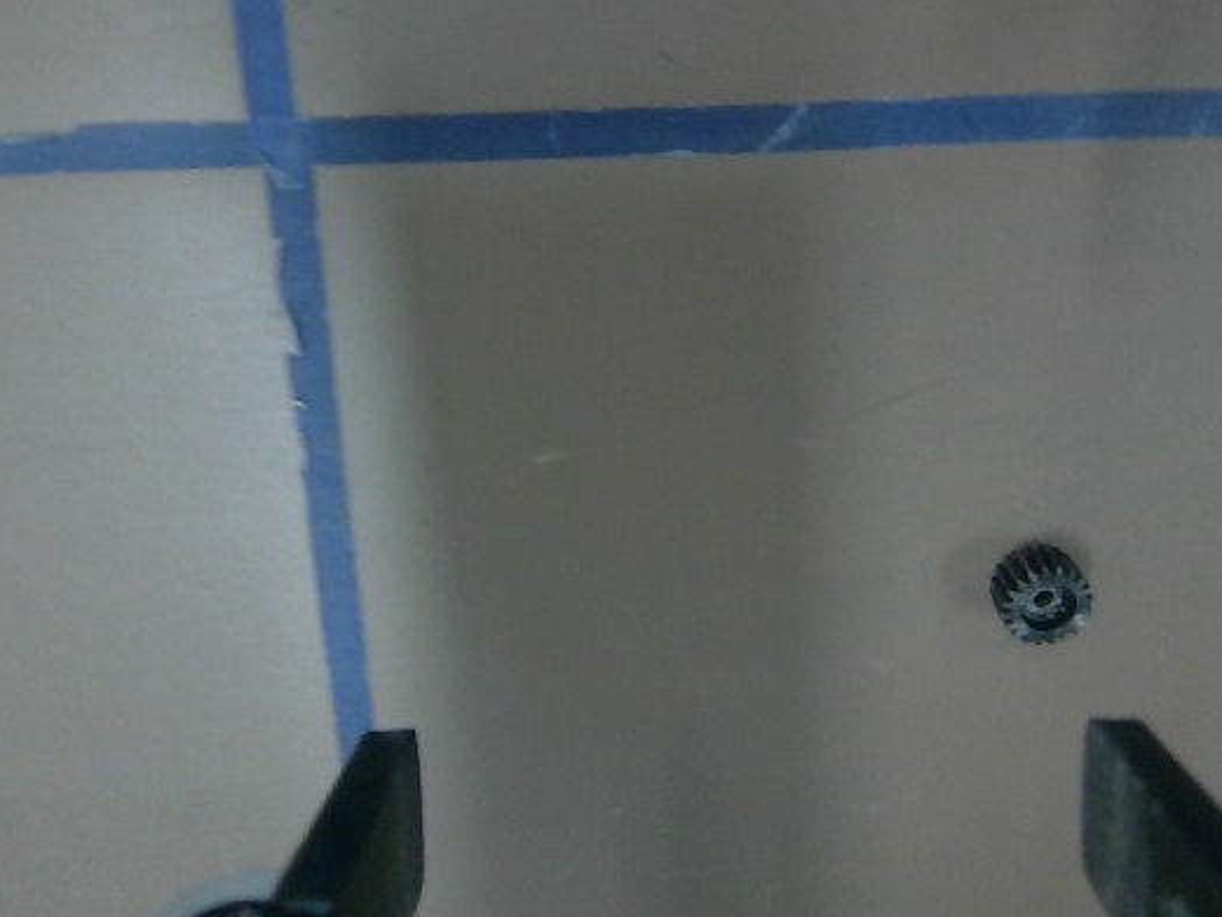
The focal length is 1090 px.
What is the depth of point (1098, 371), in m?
0.248
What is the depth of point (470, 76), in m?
0.221
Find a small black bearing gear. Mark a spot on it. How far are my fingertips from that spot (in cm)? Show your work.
Where the fingertips would meet: pixel (745, 748), depth ≈ 16.0 cm
Small black bearing gear: pixel (1042, 594), depth ≈ 26.3 cm
Forward = object depth - fingertip depth = 26.3 - 16.0 = 10.3 cm
Right of the fingertips ≈ 8.0 cm
Down from the fingertips ≈ 0.0 cm
Straight-line distance = √(forward² + right² + down²) = √(10.3² + 8.0² + 0.0²) = 13.0 cm
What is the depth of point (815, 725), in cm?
28.0
